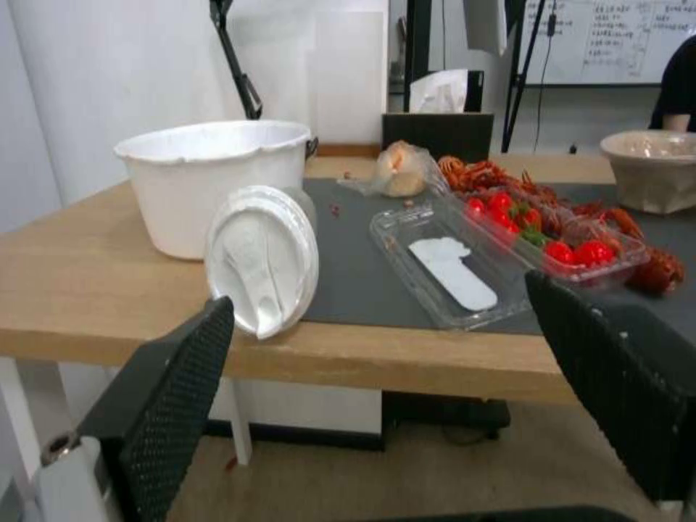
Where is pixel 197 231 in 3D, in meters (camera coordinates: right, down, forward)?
(-0.162, -0.028, 0.380)

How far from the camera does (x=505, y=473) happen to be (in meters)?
1.10

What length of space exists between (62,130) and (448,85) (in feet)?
3.40

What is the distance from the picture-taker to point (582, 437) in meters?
1.19

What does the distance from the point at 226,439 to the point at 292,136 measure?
98.9 cm

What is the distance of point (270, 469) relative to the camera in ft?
3.69

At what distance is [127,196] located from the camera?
603 mm

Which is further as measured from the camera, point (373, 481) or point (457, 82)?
point (373, 481)

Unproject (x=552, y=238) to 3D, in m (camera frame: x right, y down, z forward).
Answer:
(0.235, -0.024, 0.400)

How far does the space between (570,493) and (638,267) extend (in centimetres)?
97.7

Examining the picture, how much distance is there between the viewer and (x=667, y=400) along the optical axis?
0.06 meters

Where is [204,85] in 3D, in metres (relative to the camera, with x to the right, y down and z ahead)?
(-0.361, -0.341, 0.881)

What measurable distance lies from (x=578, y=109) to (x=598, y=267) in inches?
114.88

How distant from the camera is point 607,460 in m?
1.12

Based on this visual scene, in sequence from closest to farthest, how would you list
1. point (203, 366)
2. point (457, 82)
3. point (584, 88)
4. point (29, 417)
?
point (203, 366), point (29, 417), point (457, 82), point (584, 88)

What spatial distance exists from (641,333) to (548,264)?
0.852 ft

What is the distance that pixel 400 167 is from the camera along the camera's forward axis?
545 mm

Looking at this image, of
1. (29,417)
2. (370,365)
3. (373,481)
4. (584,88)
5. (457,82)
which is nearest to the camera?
(370,365)

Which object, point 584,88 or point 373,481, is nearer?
point 373,481

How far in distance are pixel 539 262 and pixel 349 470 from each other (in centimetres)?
95.5

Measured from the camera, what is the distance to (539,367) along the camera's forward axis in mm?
247

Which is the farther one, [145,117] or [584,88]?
[584,88]

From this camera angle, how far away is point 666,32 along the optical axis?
2248 millimetres
